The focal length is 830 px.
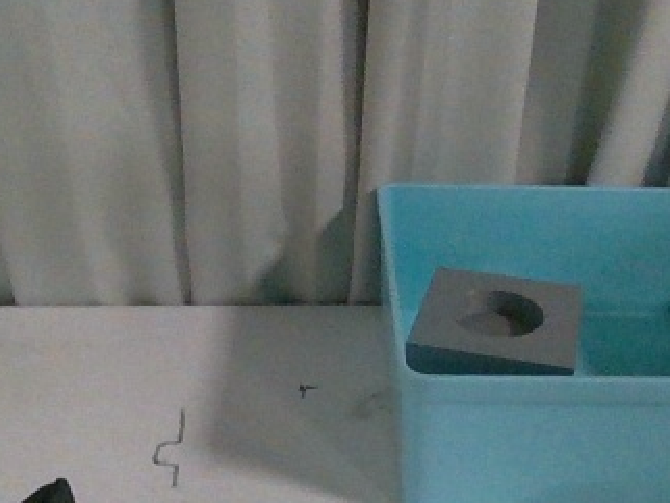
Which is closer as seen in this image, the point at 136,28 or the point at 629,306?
the point at 136,28

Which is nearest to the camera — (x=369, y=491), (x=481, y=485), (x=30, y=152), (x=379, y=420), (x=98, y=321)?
(x=481, y=485)

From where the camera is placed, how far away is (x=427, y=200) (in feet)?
1.90

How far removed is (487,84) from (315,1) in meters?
0.12

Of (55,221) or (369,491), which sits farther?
(55,221)

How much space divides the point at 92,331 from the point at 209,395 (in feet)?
0.39

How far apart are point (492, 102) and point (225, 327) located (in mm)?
245

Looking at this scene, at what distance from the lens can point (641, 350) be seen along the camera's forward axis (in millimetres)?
590

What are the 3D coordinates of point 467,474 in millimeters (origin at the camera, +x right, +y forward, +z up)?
(68, 422, -116)

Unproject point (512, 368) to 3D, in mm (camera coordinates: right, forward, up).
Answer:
(93, 433, -62)

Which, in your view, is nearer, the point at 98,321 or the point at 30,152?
the point at 30,152

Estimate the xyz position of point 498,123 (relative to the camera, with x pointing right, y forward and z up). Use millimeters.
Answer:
(107, 556, 83)

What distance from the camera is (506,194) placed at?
1.895 ft

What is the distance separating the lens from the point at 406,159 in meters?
0.57

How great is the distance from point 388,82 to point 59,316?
0.975 ft

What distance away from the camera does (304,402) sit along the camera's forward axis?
0.53 metres

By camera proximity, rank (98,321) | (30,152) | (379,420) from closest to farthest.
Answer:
1. (379,420)
2. (30,152)
3. (98,321)

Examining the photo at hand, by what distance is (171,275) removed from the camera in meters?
0.62

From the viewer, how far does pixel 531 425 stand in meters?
0.40

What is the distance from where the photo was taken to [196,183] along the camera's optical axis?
1.894ft

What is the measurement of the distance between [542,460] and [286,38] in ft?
0.99

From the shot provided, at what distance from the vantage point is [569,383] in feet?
1.28

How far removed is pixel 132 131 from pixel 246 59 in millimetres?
93
